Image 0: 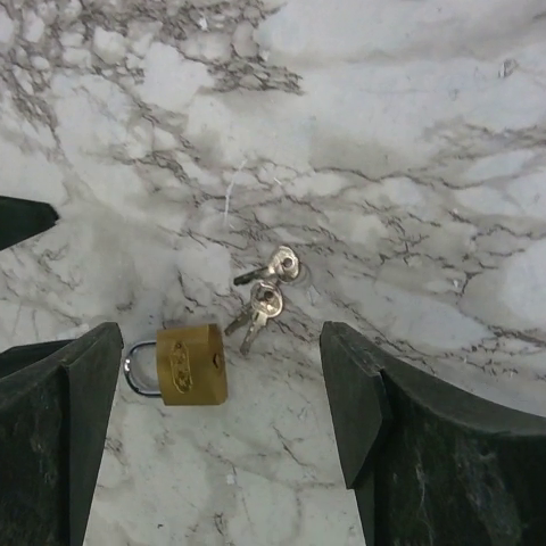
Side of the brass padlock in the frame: left.
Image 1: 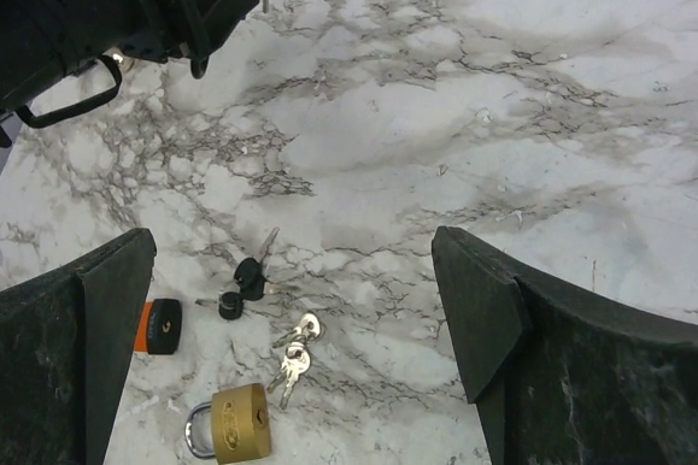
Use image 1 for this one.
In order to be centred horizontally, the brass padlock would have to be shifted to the right.
